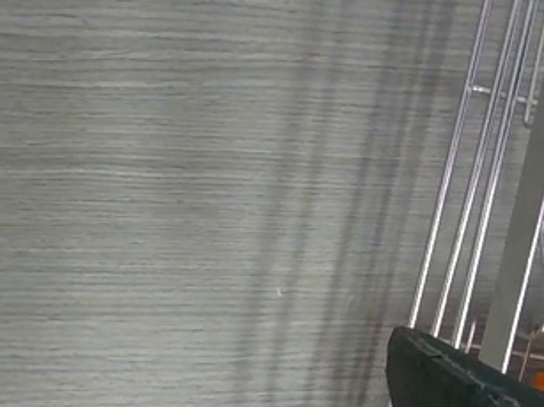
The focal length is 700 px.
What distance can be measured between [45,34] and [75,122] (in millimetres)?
37

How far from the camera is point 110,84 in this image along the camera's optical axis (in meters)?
0.287

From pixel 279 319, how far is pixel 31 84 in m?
0.147

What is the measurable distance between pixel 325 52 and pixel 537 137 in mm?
116

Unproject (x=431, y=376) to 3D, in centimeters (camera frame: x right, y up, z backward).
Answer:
(2.8, -3.1, -12.6)

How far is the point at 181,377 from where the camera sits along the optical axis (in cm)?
30.2

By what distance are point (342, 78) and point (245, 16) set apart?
0.165 ft

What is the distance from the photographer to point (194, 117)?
11.68 inches

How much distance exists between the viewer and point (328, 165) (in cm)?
31.4

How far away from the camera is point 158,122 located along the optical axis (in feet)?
0.961

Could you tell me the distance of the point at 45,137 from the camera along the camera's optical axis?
28.1 cm

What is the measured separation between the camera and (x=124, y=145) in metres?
0.290

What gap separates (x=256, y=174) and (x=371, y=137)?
55 mm

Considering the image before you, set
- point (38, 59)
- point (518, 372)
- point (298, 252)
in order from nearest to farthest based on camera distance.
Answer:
point (38, 59) → point (298, 252) → point (518, 372)

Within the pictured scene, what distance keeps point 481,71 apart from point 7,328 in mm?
238

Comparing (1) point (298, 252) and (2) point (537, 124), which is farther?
(1) point (298, 252)

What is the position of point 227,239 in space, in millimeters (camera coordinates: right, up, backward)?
(-20, -16, -304)

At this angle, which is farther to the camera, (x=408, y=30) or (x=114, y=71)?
(x=408, y=30)

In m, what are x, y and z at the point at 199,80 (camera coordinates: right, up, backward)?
(-0.031, 0.052, -0.297)

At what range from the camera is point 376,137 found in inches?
12.54

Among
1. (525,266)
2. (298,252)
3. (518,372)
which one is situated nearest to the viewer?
(525,266)

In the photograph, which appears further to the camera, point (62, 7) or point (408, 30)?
point (408, 30)

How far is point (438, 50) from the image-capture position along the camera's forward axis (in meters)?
0.324
